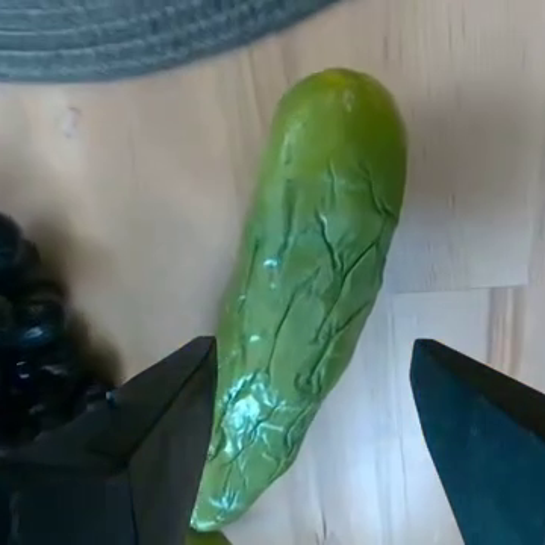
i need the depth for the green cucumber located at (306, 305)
From the viewpoint of this photo, the green cucumber located at (306, 305) is 118 mm away.
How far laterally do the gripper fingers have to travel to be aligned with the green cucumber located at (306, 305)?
For the fingers to line up with the green cucumber located at (306, 305), the hand should shift 4 mm left.
